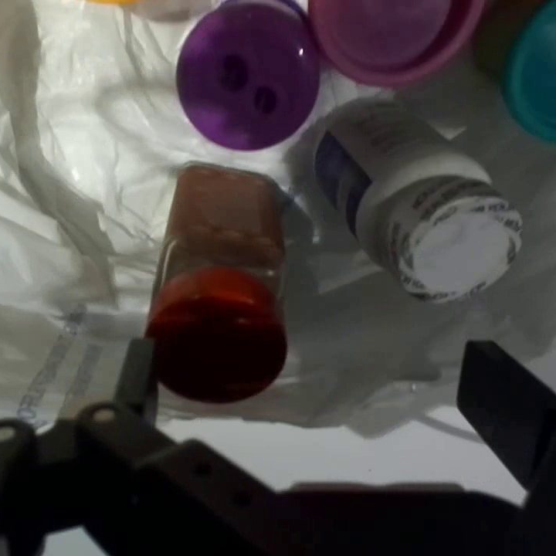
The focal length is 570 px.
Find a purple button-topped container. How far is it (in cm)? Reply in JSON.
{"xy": [248, 76], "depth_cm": 17.5}
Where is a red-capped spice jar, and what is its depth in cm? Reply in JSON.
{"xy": [222, 263], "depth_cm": 17.8}
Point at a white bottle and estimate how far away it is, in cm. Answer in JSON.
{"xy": [426, 209], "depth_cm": 16.8}
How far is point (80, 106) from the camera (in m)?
0.230
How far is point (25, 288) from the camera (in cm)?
21.8
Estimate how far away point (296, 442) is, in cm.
35.0
